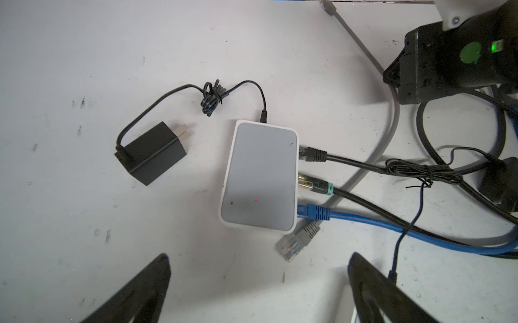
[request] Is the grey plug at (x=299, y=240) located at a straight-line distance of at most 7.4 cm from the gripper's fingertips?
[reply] No
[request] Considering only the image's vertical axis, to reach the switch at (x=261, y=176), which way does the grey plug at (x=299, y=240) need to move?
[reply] Up
